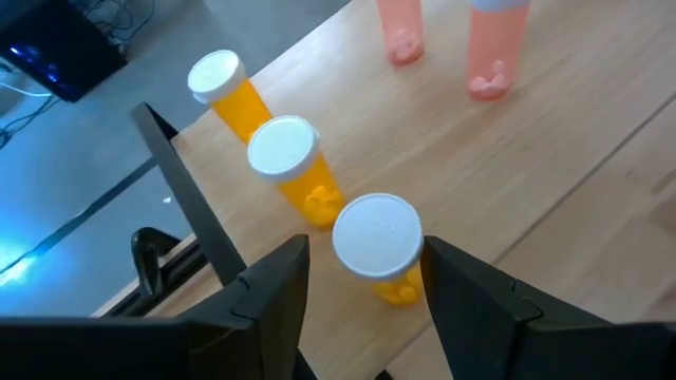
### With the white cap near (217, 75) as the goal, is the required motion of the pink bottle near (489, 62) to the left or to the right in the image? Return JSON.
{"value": "left"}

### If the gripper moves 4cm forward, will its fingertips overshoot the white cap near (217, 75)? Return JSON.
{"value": false}

